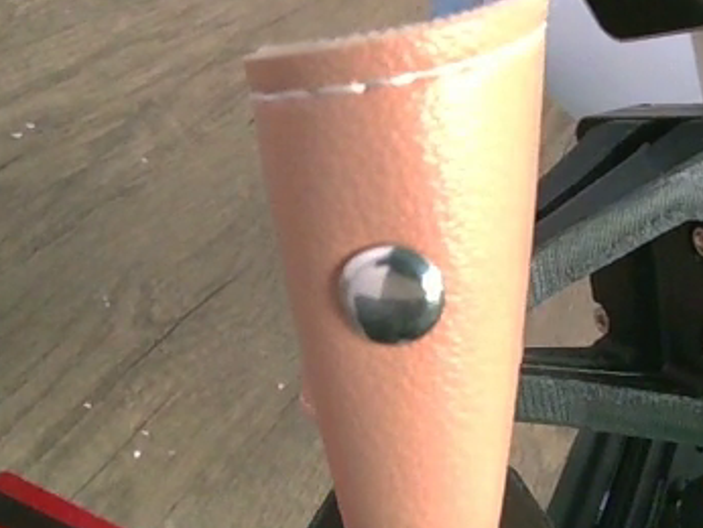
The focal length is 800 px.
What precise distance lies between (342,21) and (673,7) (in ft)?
1.30

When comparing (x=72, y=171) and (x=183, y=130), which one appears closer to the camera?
(x=72, y=171)

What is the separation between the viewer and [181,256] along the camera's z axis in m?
0.38

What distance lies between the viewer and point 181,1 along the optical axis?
47.0 centimetres

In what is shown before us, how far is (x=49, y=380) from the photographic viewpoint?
326mm

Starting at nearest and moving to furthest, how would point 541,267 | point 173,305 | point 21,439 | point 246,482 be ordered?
point 541,267, point 21,439, point 246,482, point 173,305

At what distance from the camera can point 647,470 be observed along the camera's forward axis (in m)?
0.43

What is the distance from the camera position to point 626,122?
0.17m

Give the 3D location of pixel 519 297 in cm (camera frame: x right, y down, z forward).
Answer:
(1.2, 0.2, 5.7)

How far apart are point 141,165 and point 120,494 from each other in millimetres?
159

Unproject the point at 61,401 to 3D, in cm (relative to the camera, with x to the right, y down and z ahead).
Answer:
(-11.2, 5.3, 32.4)

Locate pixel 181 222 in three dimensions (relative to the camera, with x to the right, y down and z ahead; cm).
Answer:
(-8.1, -2.0, 39.1)

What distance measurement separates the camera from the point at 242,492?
0.34 meters

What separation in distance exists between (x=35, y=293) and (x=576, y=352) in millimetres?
245

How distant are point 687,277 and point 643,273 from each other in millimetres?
16

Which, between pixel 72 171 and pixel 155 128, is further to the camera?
pixel 155 128

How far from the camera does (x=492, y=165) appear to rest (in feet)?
0.16

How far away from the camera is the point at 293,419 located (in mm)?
363

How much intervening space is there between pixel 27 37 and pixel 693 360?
365 mm

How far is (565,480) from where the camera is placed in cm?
41.4

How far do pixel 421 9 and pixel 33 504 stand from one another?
42.7 centimetres

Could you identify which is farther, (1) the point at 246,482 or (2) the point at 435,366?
(1) the point at 246,482

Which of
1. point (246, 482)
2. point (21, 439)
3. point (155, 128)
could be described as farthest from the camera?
point (155, 128)
